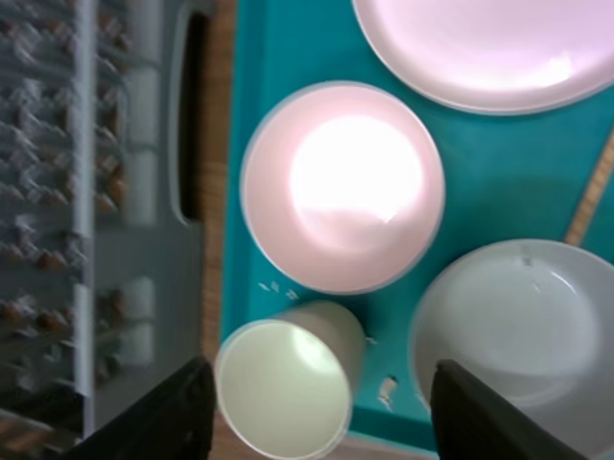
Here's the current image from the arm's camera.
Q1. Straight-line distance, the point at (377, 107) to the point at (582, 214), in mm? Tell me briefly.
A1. Around 133 mm, point to point.

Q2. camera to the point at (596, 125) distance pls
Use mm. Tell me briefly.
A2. I'd say 228 mm.

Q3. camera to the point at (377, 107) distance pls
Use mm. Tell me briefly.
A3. Looks like 240 mm.

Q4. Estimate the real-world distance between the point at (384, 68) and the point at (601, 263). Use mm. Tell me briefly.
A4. Best guess: 172 mm.

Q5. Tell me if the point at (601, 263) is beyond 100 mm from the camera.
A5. Yes.

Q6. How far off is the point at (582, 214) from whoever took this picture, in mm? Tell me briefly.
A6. 231 mm or so.

